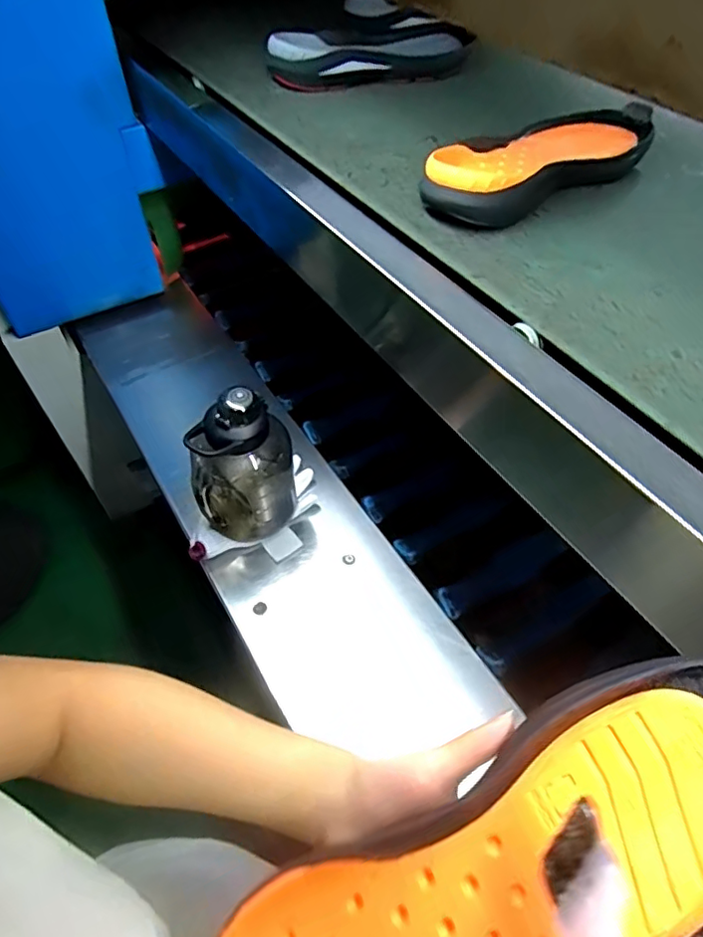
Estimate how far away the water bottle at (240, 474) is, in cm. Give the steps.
Edges: (240, 386), (240, 543)
Physical size ≈ 20.5 cm
Apparent size = 543 − 386 = 157 px
Focal length ≈ 560 px
Depth = focal length × physical size ÷ apparent size = 560 × 20.5 ÷ 157 = 73.1 cm
